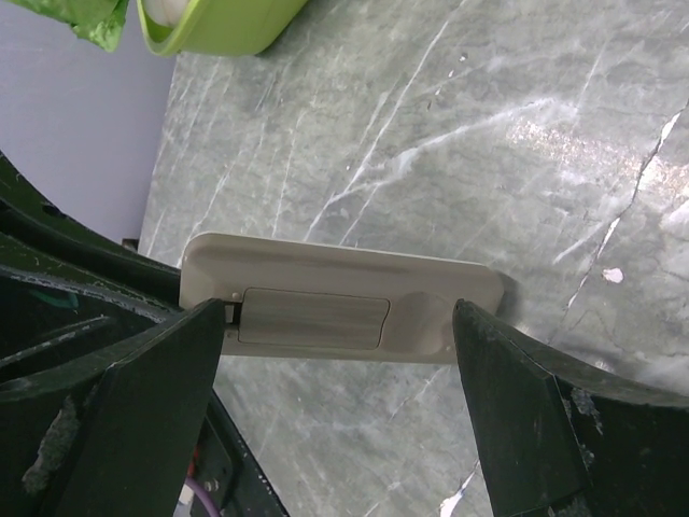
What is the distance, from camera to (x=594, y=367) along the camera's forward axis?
0.086 m

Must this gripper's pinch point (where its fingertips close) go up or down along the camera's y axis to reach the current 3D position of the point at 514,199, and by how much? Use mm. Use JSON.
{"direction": "up", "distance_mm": 44}

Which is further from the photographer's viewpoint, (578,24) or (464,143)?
(464,143)

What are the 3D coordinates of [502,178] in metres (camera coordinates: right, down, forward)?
(0.070, -0.036, 0.198)

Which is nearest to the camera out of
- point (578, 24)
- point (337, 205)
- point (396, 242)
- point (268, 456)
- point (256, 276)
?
point (256, 276)

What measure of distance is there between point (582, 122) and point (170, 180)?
44.4 cm

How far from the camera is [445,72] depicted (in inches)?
8.75

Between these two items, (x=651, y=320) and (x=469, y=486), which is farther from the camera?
(x=469, y=486)

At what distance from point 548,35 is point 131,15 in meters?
0.483

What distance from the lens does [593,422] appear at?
0.060m

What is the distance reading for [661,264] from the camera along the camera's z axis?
152 millimetres

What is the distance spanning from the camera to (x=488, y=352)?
0.357ft

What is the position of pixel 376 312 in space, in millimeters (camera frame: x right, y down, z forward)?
(9, 22, 166)

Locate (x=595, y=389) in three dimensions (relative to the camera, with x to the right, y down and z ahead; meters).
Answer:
(0.041, 0.022, 0.070)

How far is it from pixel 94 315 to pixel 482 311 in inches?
5.21

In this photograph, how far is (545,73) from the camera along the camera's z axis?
0.185 metres

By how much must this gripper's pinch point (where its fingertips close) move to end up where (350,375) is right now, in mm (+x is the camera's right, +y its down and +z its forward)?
(4, 56, 117)

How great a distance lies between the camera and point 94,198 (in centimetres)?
54.7

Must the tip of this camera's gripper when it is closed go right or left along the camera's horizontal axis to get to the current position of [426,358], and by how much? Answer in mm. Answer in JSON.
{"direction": "right", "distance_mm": 37}

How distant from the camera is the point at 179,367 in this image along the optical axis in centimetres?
11.1

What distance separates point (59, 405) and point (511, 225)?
178mm

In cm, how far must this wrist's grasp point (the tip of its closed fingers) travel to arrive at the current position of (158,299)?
6.4

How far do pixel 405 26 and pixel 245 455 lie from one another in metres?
0.337

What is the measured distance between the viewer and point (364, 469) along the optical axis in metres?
0.254

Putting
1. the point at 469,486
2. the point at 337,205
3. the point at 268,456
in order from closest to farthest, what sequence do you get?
1. the point at 469,486
2. the point at 337,205
3. the point at 268,456

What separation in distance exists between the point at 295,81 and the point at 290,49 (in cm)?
2.9
